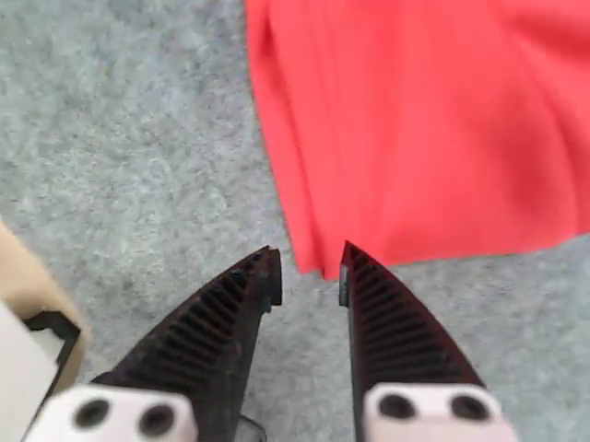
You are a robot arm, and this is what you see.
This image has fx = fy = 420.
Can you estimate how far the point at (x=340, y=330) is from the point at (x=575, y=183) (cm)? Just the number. 11.5
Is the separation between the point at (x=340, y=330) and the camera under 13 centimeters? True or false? False.
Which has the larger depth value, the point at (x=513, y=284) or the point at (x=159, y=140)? point at (x=513, y=284)
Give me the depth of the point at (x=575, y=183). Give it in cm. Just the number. 16.8
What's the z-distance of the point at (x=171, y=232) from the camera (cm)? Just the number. 16.3
